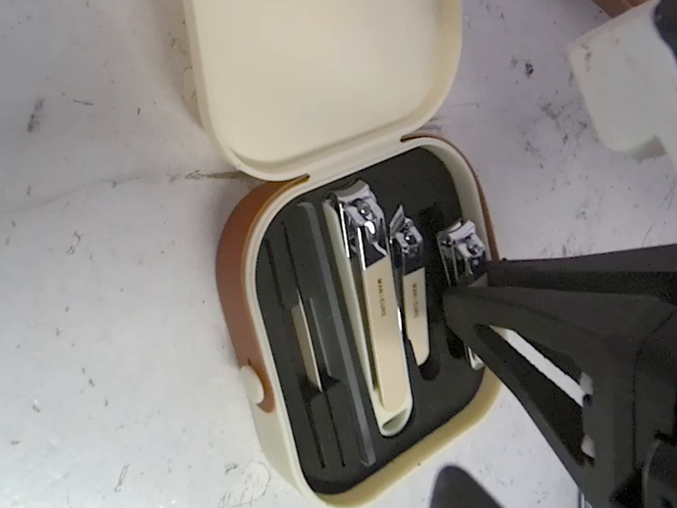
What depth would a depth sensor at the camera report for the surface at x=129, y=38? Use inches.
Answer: 7 inches.
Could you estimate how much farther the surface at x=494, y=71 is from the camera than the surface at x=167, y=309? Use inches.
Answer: 3 inches.
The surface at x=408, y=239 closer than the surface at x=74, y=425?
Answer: No.
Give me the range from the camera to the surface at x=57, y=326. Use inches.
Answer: 6 inches.
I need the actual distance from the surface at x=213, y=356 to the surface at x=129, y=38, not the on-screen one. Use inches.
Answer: 4 inches.
